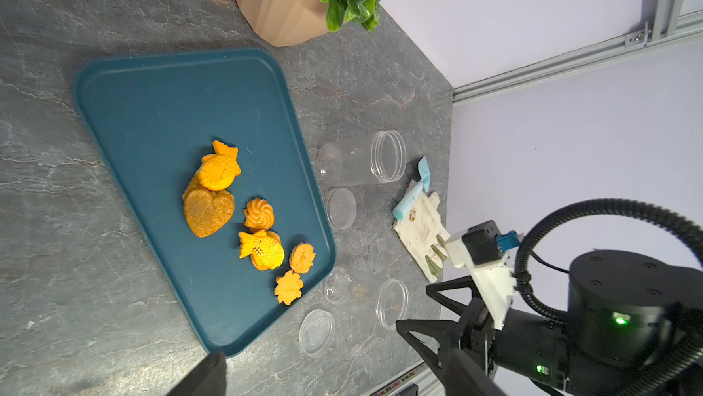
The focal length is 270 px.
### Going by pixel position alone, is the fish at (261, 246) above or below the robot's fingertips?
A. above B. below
A

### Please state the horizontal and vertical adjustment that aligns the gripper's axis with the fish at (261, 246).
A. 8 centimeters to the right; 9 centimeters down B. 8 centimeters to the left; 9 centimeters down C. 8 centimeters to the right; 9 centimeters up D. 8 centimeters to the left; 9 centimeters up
B

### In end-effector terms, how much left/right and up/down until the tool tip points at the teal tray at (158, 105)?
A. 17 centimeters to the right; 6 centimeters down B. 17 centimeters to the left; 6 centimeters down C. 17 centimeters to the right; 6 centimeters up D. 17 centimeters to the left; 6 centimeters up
D

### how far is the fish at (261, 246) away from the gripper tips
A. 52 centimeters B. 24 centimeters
B

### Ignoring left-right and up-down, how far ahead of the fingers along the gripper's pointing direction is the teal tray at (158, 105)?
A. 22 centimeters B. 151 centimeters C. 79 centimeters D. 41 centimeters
A

